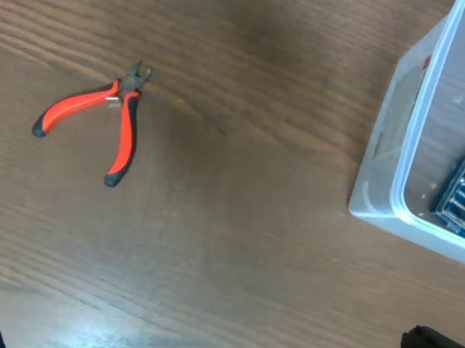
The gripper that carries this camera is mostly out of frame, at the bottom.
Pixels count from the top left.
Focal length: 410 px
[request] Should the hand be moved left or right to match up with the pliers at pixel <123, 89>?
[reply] The pliers at pixel <123, 89>? left.
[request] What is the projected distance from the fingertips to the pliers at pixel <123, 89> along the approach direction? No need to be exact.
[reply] Roughly 29 centimetres.
